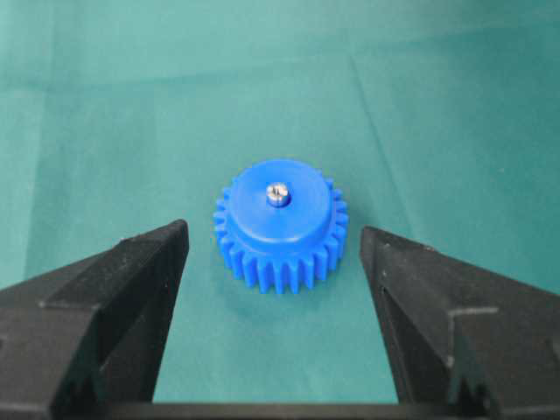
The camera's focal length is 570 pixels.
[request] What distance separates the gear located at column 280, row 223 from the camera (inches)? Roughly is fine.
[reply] About 12 in.
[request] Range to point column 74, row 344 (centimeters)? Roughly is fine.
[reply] About 9 cm.
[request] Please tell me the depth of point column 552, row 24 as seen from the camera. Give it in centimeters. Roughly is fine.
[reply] About 46 cm.
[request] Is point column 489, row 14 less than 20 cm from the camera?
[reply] No.
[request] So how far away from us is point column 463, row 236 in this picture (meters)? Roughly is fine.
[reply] About 0.35 m.
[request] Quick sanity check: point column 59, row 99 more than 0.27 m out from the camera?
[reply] Yes.
